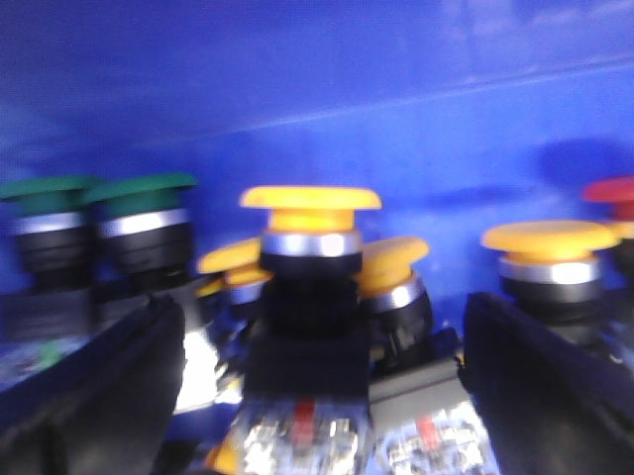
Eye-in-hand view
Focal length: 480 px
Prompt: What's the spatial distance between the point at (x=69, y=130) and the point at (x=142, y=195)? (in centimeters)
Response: Straight line: 3.4 centimeters.

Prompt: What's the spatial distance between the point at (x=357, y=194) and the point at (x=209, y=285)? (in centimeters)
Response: Straight line: 6.4 centimeters.

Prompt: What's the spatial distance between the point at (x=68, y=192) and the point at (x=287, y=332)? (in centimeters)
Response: Straight line: 8.7 centimeters.

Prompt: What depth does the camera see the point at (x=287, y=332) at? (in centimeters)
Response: About 12.4 centimeters.

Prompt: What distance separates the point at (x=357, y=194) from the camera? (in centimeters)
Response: Roughly 12.0 centimeters from the viewpoint.

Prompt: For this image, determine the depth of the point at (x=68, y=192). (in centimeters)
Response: Approximately 15.6 centimeters.

